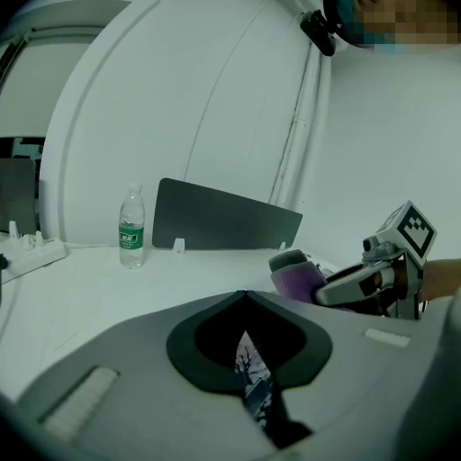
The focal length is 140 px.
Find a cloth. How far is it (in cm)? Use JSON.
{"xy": [295, 278], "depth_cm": 15.7}
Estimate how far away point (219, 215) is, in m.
0.515
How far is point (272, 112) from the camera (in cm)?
61.4
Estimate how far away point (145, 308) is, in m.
0.218
